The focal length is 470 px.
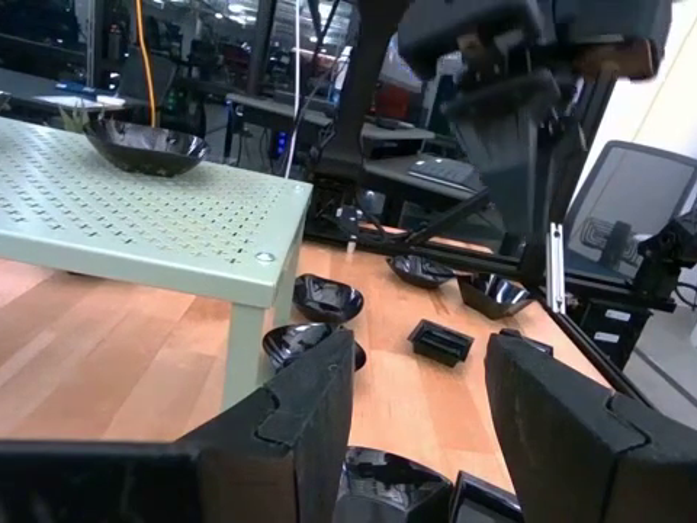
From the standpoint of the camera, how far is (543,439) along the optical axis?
74mm

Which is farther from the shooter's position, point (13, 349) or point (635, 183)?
point (635, 183)

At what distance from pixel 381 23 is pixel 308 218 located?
303mm

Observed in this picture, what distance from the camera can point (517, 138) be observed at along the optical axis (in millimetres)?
243

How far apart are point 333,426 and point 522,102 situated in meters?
0.215

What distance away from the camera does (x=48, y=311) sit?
41.4 centimetres

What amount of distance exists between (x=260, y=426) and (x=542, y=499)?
4.8 cm

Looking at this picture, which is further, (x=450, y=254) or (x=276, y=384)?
(x=450, y=254)

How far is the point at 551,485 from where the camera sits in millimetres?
72

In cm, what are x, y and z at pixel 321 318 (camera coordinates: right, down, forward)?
(-2.8, 6.0, 49.5)

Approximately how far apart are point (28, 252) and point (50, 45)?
115.96 inches

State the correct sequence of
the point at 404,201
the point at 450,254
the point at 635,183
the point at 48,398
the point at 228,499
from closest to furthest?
1. the point at 228,499
2. the point at 48,398
3. the point at 450,254
4. the point at 404,201
5. the point at 635,183

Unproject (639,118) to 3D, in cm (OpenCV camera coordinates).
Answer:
(141.8, -69.7, 222.2)

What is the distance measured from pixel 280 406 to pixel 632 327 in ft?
3.017

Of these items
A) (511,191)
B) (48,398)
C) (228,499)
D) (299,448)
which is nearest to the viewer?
(228,499)

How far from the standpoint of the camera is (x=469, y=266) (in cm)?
76.0

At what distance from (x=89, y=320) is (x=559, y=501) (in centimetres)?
43.1

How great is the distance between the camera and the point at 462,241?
847mm

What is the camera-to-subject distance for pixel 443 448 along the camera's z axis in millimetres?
350

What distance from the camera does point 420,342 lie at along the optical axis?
1.577 feet

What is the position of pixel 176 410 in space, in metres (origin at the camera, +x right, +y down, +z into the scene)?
(-0.121, 0.105, 0.333)

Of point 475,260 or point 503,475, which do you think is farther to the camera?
point 475,260

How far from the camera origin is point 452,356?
47.0 centimetres
